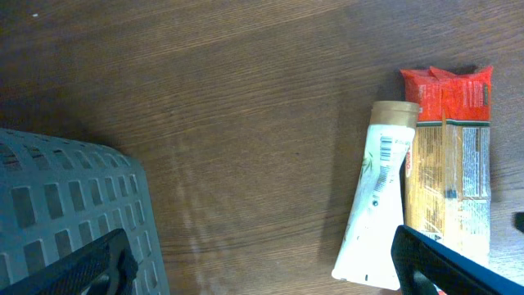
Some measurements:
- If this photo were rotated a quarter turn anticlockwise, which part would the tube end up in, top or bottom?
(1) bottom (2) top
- 2
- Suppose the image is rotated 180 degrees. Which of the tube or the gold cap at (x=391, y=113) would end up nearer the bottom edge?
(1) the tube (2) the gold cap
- 2
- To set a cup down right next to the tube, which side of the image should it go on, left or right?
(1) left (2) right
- 2
